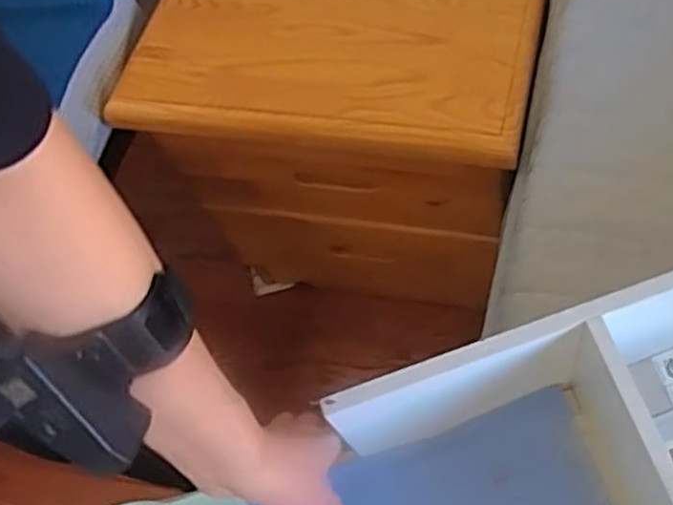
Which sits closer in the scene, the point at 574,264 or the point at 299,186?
the point at 574,264

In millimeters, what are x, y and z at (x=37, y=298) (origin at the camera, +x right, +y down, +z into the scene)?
(-124, 21, 341)

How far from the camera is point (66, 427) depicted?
0.328 m

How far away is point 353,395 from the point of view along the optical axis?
46.2cm

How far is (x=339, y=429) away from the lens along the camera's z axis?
480mm

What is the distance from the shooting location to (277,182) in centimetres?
87.6

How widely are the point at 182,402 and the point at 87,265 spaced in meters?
0.085

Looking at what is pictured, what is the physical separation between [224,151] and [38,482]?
380 millimetres

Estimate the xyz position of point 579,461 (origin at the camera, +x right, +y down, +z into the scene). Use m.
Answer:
(0.192, 0.167, 0.529)

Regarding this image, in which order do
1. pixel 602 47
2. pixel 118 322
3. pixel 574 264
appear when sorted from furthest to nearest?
pixel 602 47 → pixel 574 264 → pixel 118 322

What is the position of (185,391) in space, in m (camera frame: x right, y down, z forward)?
(-0.073, 0.071, 0.379)

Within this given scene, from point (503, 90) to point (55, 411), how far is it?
1.736ft

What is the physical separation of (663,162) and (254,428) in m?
0.465

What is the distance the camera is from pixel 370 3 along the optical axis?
0.819 metres

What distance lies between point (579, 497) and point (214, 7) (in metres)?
0.654

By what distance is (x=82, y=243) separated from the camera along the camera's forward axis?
0.337 meters

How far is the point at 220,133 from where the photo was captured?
81.0 cm

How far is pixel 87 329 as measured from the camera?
35.1cm

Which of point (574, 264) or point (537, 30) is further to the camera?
point (537, 30)

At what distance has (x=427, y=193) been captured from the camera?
80.5 centimetres

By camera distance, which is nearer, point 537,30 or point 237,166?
point 537,30

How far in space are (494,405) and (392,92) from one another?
344mm

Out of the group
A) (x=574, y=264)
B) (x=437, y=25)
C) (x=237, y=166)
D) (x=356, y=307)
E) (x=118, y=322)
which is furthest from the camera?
(x=356, y=307)
